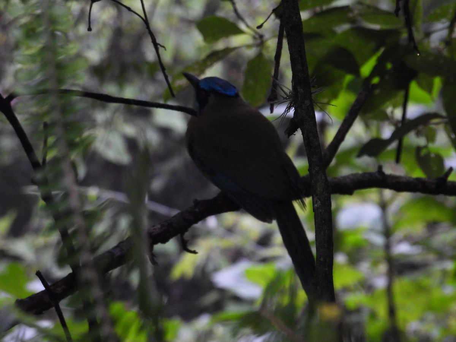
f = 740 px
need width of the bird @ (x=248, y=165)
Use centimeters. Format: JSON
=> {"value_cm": 9.1}
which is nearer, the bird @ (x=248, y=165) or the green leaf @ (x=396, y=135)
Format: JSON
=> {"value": "green leaf"}
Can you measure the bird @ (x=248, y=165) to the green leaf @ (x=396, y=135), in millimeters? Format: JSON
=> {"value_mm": 248}
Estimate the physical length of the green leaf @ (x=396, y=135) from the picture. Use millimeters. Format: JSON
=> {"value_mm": 82}
